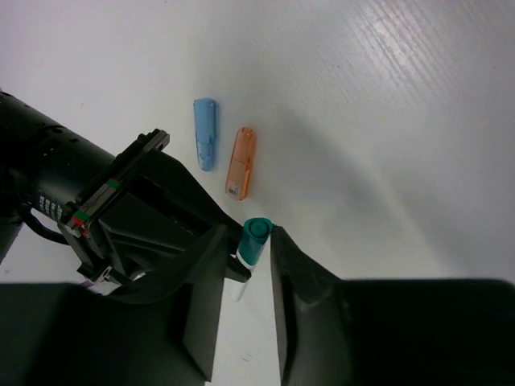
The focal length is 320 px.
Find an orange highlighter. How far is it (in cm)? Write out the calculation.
Position in the image: (242, 158)
Opposite edges: (230, 161), (252, 165)
Size in the image = √((252 - 230)² + (165 - 161)²) = 22 px
Real size ≈ 2.5 cm
Distance = focal length × real size / size in the image = 320 × 2.5 / 22 = 36.4 cm
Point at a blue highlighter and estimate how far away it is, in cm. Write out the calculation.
Position in the image: (204, 108)
Opposite edges: (206, 98), (206, 170)
Size in the image = 170 - 98 = 72 px
Real size ≈ 8.4 cm
Distance = focal length × real size / size in the image = 320 × 8.4 / 72 = 37.3 cm
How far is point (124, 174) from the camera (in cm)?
17.5
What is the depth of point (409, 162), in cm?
25.6
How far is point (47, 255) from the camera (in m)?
0.614
